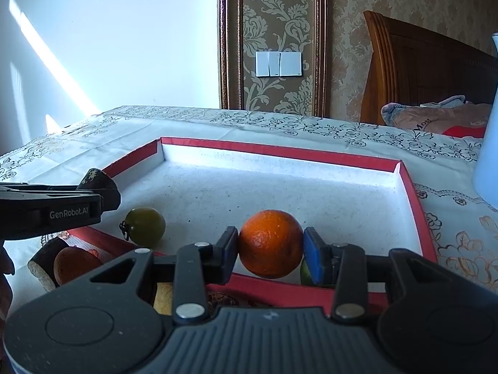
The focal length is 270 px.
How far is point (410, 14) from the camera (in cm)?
109.9
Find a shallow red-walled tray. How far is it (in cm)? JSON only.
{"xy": [206, 186], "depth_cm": 30.2}
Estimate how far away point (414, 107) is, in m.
1.016
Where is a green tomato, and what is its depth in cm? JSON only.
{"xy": [143, 225], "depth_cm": 19.5}
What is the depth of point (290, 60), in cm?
92.3
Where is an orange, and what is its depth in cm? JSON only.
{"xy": [271, 237], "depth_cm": 13.0}
